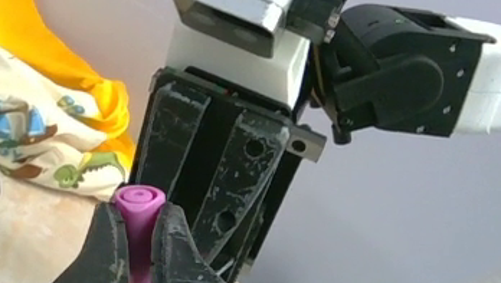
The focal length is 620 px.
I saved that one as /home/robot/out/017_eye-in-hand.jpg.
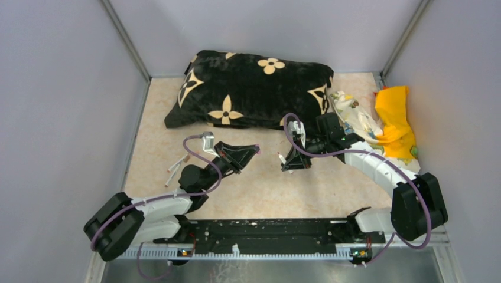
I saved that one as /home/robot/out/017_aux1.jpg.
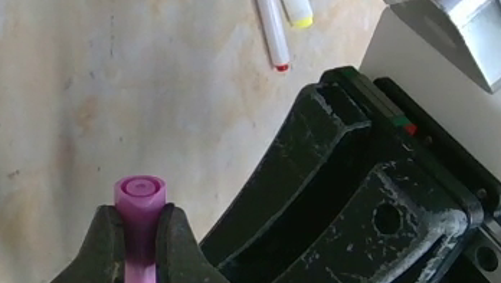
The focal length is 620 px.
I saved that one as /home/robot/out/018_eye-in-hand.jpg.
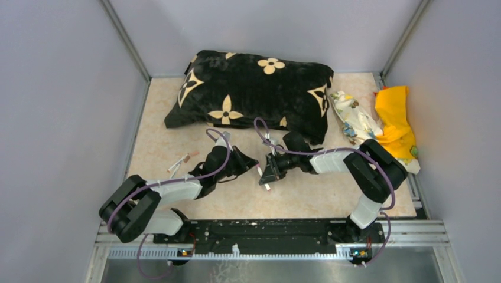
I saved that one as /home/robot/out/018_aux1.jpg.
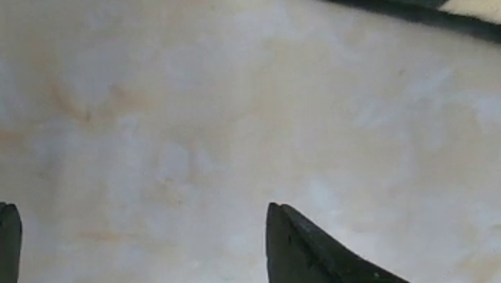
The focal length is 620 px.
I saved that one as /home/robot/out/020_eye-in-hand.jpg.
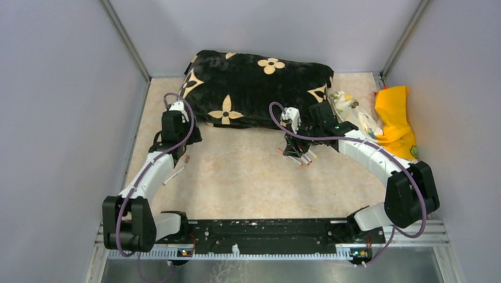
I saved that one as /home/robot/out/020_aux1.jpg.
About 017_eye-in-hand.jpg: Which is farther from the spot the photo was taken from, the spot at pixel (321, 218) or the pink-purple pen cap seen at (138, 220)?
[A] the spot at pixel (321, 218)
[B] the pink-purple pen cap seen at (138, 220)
A
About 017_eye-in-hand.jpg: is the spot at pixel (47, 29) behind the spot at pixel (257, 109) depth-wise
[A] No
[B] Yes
B
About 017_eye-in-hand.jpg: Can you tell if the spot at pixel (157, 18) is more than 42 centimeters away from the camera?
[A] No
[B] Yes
B
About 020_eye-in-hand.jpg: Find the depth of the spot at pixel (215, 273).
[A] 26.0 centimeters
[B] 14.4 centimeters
A
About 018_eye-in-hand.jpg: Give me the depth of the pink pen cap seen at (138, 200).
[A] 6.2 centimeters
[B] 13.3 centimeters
B
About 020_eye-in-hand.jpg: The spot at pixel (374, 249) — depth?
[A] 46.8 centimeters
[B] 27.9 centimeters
B
